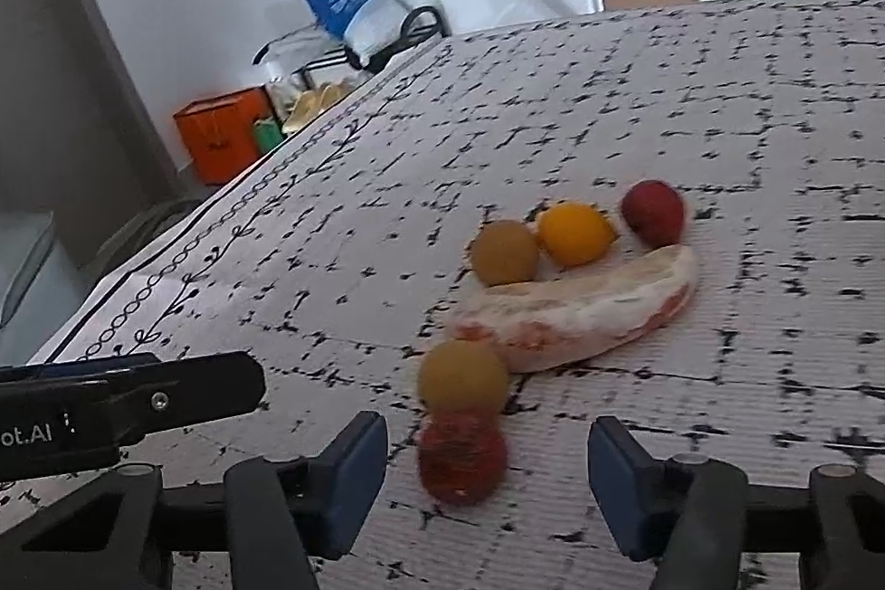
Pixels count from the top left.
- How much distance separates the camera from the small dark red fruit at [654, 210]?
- 0.236 m or so.
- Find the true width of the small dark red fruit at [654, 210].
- It's about 0.026 m across.
